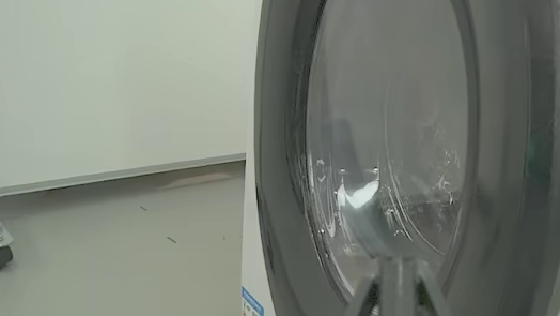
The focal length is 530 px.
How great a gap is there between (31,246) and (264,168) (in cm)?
75.4

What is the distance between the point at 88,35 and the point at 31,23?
0.10 m

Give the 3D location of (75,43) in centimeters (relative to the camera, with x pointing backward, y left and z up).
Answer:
(-122.0, 40.9, 22.3)

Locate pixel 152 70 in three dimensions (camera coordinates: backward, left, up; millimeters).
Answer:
(-1329, 284, 192)

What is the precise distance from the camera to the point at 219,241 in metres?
1.24

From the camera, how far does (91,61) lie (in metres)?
1.25

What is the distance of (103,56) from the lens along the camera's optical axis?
1259 millimetres

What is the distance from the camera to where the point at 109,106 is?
1.30 m

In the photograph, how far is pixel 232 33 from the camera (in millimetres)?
1423

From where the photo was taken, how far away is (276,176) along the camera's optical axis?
0.60 metres

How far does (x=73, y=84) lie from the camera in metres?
1.24

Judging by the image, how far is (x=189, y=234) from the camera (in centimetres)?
126.3

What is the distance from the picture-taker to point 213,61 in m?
1.41

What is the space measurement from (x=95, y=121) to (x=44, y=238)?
279mm

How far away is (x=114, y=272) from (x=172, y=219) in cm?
27.1

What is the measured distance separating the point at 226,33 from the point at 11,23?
1.510ft

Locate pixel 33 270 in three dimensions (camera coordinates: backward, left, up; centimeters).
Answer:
(-107.2, 46.8, -21.8)
